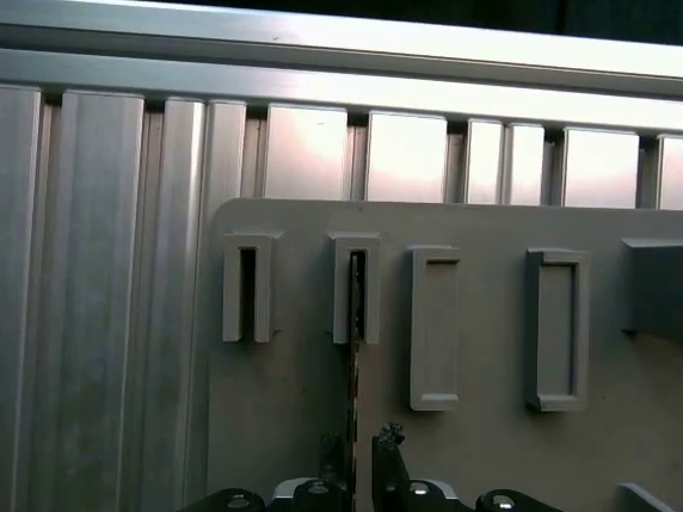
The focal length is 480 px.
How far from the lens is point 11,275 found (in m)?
0.173

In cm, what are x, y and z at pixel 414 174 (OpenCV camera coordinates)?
(2.8, -3.2, 18.5)

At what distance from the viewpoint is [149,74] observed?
0.178 meters

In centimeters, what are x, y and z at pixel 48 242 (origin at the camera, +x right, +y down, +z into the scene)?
(-11.1, -0.5, 17.4)

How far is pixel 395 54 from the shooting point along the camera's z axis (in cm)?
18.5

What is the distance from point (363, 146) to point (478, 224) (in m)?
0.054

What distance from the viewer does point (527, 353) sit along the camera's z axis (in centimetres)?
18.5

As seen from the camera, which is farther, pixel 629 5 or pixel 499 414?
pixel 629 5

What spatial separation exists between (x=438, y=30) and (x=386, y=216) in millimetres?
77

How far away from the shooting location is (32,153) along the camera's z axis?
17.4 cm

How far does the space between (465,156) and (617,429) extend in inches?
4.86

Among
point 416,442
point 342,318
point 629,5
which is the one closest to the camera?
point 342,318

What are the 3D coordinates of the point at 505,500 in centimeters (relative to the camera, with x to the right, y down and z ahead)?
(3.6, 5.4, 10.5)

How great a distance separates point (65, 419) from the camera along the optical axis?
6.87 inches

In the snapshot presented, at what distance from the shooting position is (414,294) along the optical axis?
6.81 inches

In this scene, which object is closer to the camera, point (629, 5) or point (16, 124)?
point (16, 124)

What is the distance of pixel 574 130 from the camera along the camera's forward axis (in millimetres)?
191

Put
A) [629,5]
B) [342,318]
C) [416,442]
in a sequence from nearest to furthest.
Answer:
[342,318], [416,442], [629,5]

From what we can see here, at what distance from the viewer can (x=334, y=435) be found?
0.583 ft

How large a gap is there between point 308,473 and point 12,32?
0.662 feet

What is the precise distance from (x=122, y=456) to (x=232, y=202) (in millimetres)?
106

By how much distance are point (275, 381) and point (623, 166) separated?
0.163m
